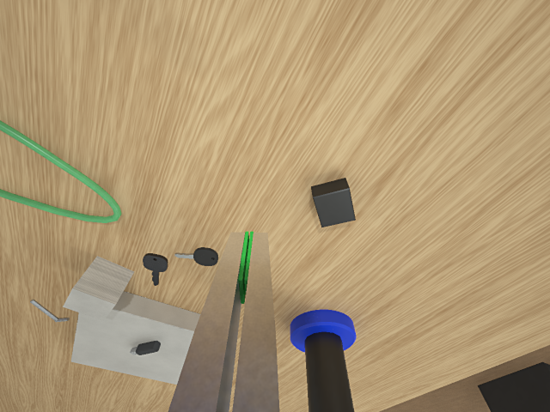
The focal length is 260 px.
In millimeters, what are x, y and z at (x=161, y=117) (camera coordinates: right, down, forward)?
(-85, -67, 195)

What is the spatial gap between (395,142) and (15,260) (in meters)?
0.423

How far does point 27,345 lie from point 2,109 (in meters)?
0.437

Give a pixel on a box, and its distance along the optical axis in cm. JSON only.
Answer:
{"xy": [135, 330], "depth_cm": 34.0}

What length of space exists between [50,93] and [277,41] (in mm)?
167

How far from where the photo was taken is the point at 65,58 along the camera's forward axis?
0.569ft

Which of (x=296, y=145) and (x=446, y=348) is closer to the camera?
(x=296, y=145)

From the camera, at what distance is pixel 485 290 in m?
0.311

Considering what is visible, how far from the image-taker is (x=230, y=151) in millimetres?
211

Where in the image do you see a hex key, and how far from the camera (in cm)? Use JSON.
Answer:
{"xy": [48, 312], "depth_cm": 36.3}

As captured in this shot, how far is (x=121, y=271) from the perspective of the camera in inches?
11.73

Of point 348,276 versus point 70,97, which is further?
point 348,276

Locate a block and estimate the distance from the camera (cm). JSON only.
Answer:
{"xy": [333, 202], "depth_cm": 21.7}

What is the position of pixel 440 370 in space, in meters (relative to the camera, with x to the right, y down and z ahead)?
(0.285, 0.284, 0.447)

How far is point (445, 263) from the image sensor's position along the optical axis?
0.285m

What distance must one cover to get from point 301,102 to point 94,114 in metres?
0.155

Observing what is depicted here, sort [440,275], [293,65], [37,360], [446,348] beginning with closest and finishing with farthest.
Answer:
[293,65], [440,275], [446,348], [37,360]

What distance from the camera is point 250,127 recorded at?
0.198 metres

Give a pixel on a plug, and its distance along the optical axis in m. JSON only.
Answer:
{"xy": [146, 348], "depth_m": 0.348}

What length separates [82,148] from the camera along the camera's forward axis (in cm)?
21.2

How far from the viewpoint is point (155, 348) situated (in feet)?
1.139
